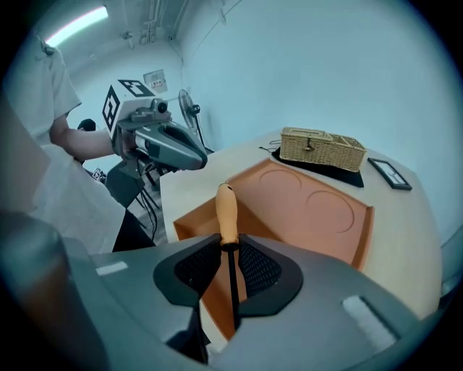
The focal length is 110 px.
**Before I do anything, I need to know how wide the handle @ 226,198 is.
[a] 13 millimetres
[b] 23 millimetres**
b

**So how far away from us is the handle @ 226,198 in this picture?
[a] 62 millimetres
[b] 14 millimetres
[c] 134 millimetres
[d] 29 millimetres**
c

